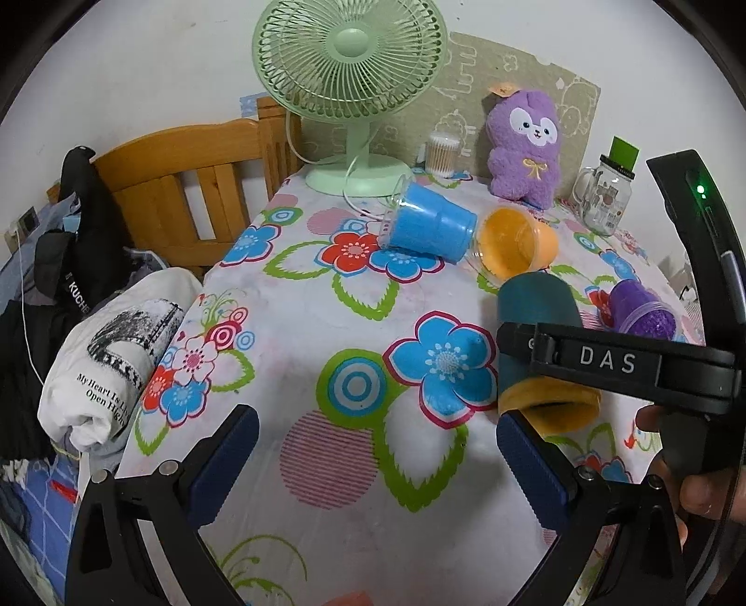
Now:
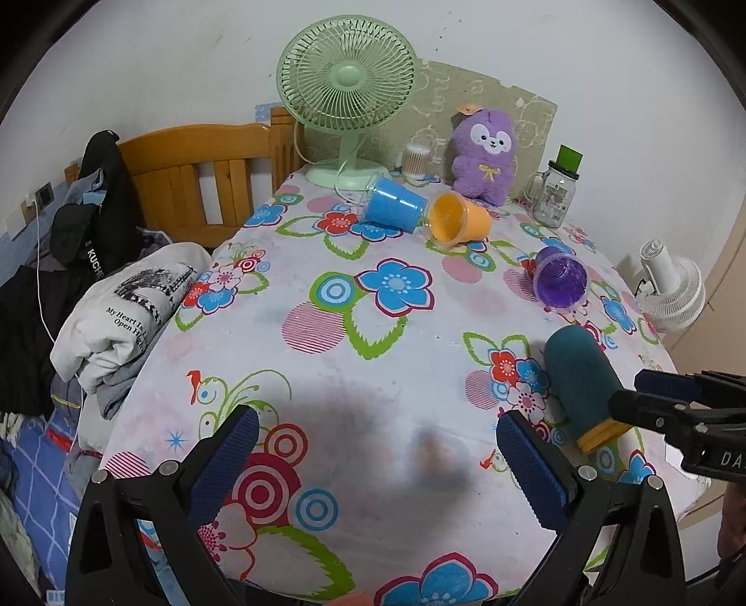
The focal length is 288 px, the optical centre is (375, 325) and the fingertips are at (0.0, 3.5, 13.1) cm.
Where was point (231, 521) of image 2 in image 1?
out of view
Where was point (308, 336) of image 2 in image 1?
[320, 478]
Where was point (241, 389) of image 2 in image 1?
[235, 561]
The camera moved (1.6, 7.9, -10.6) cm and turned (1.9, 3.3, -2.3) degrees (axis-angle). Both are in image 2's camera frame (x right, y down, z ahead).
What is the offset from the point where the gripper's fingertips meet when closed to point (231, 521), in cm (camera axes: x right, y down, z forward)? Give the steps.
In image 1: out of view, so can't triangulate
Depth ~ 13.2 cm
Right of the camera ~ -9.1 cm
Down from the camera ~ 12.4 cm
From the fingertips = (right, down, depth) - fingertips = (-9.1, 12.4, 13.2) - (0.0, 3.5, 13.1) = (-9.1, 8.9, 0.1) cm
Would the fingertips close on that exact spot? no
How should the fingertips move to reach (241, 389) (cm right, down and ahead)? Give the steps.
In image 1: (235, 561)
Lens distortion: too large to triangulate
Depth ~ 19.9 cm
Right of the camera ~ -10.3 cm
Down from the camera ~ 4.9 cm
From the fingertips = (right, down, depth) - fingertips = (-10.3, 4.9, 19.9) - (0.0, 3.5, 13.1) = (-10.3, 1.4, 6.8) cm
Would the fingertips close on that exact spot? no
